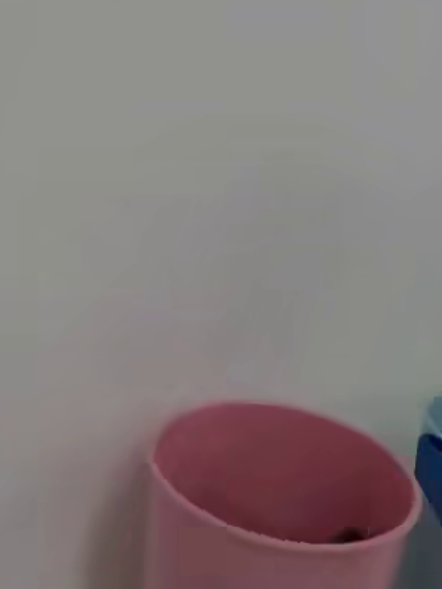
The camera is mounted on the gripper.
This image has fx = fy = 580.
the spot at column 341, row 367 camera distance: 491 mm.
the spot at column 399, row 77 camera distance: 446 mm.
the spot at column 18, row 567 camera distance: 376 mm.
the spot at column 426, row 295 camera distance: 527 mm.
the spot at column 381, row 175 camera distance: 461 mm.
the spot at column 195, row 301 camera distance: 398 mm.
